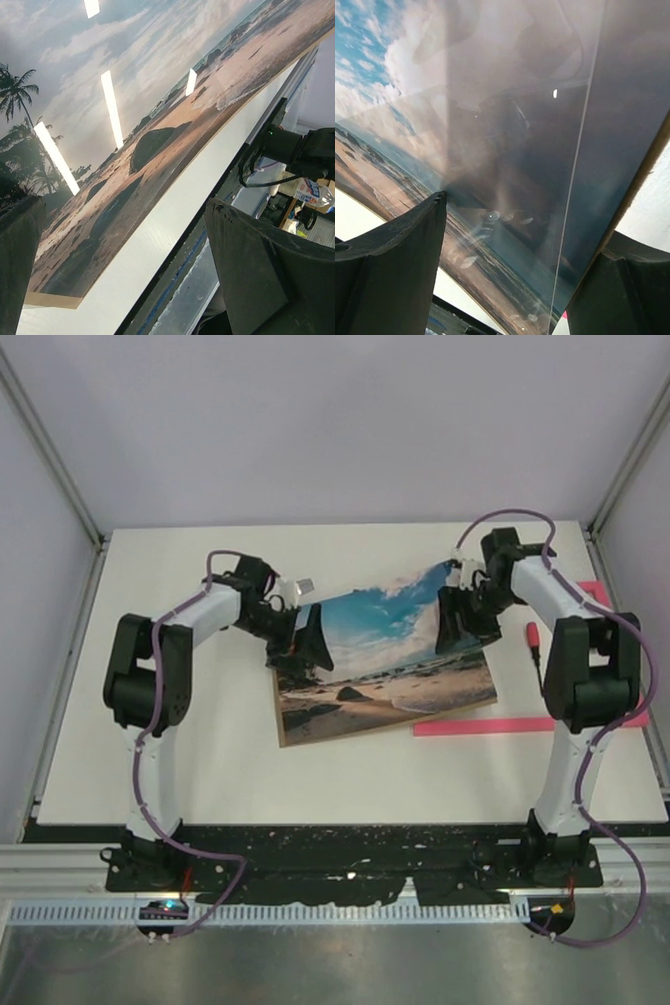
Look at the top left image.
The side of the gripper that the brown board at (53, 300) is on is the left.
